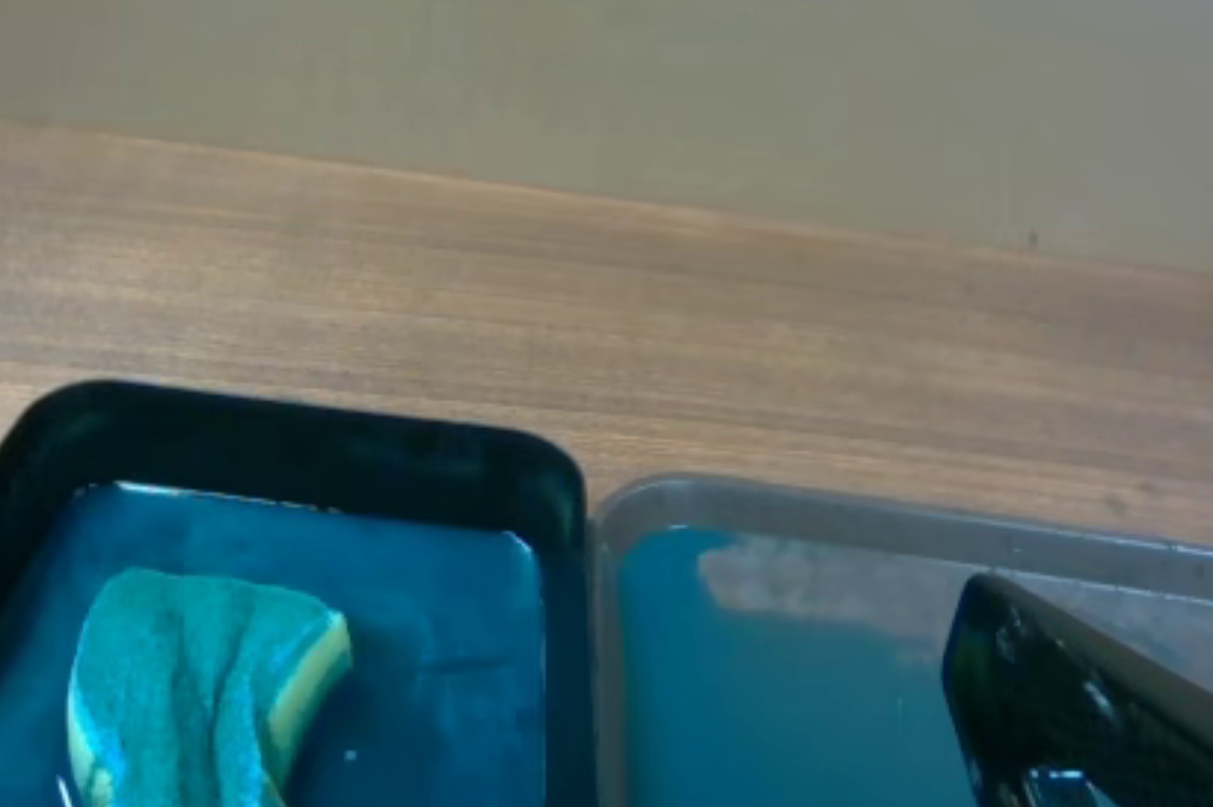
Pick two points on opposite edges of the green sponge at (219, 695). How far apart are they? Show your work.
Actual span ≈ 6.4 cm
Opposite edges: (69, 695), (324, 695)
Span in pixels = 324 − 69 = 255 px
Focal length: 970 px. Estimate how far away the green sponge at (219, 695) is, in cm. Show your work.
Distance = focal length × actual span ÷ span in pixels = 970 × 6.4 ÷ 255 = 24.3 cm
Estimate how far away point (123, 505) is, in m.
0.334
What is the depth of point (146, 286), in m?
0.467
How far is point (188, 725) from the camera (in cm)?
23.3
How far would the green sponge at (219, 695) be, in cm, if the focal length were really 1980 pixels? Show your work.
Distance = focal length × actual span ÷ span in pixels = 1980 × 6.4 ÷ 255 = 49.7 cm
